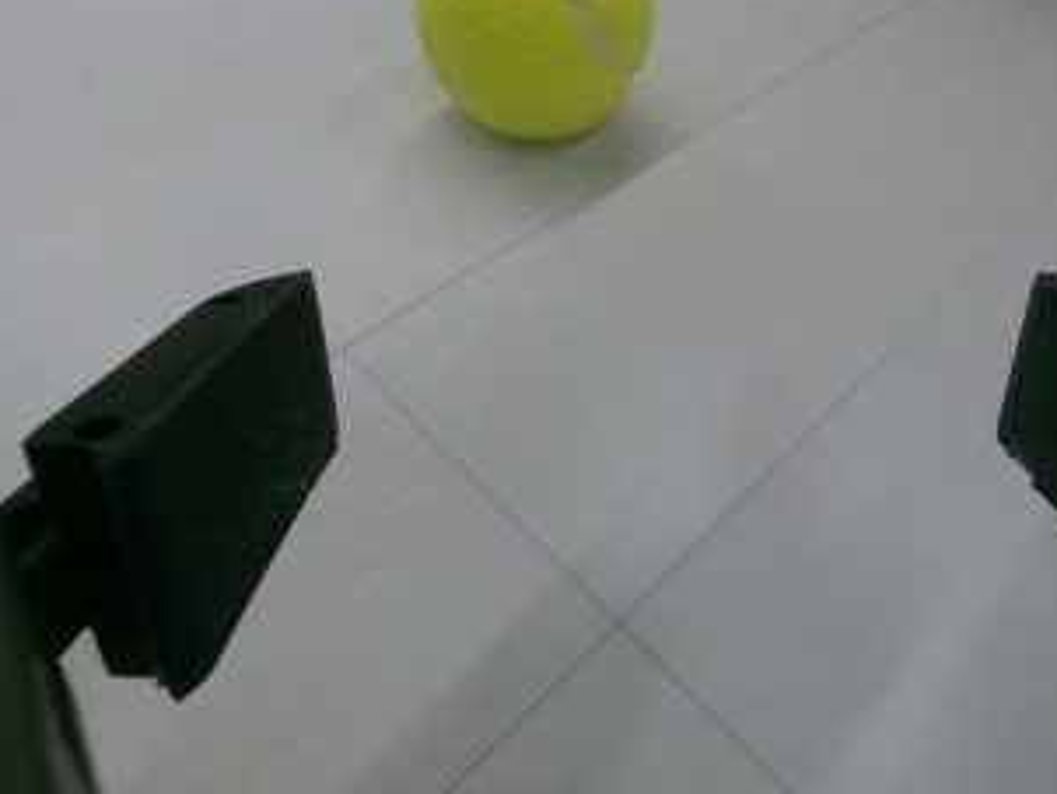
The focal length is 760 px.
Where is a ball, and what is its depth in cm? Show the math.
Pixel: (533, 40)
Edges: (421, 47), (649, 47)
Span in pixels = 649 − 421 = 228 px
True span ≈ 6.2 cm
Depth = focal length × true span ÷ span in pixels = 760 × 6.2 ÷ 228 = 20.7 cm
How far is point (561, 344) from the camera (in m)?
0.181
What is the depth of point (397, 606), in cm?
13.9
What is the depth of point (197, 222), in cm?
20.7
